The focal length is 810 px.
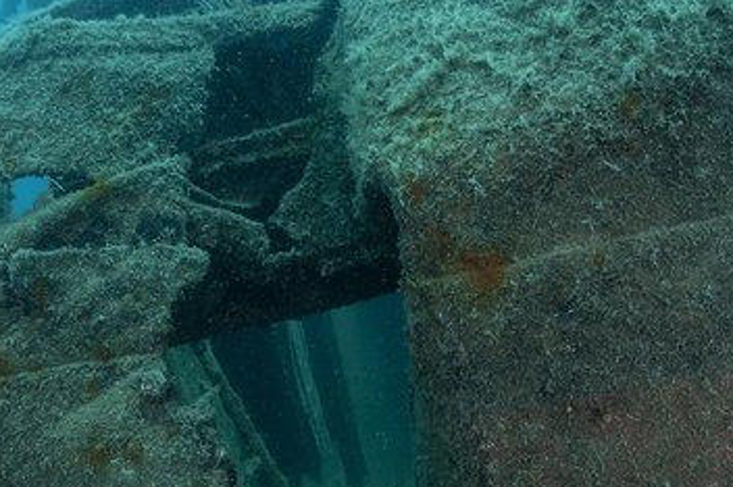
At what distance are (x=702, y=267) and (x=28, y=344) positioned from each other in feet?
7.59

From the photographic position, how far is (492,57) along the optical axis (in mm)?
2758

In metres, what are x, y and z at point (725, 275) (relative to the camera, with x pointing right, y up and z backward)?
(1.08, -0.10, -2.48)

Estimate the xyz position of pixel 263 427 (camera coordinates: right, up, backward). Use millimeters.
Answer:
(-733, -1309, -5675)

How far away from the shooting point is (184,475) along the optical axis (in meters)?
2.74

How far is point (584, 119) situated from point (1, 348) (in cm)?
220

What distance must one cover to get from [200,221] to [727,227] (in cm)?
181

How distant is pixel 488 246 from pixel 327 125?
1088 millimetres

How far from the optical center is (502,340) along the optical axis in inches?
98.2

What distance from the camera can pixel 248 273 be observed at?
10.3ft

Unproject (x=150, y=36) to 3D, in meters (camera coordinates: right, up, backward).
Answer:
(-0.95, 0.91, -3.60)

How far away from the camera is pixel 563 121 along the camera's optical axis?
2571mm

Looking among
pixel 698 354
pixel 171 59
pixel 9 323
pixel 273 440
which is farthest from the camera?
pixel 273 440

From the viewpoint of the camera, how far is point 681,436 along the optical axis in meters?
2.42

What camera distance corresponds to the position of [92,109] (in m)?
3.38

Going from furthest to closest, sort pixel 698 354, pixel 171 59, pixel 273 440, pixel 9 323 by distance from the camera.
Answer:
pixel 273 440
pixel 171 59
pixel 9 323
pixel 698 354

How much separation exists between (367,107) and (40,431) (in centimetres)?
165

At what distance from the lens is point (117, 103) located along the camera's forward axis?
3.38m

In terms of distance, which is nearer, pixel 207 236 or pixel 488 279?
pixel 488 279

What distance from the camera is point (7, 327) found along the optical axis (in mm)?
2958

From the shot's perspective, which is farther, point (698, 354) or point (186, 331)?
point (186, 331)

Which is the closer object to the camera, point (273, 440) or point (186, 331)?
point (186, 331)

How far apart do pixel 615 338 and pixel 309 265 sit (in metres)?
1.19
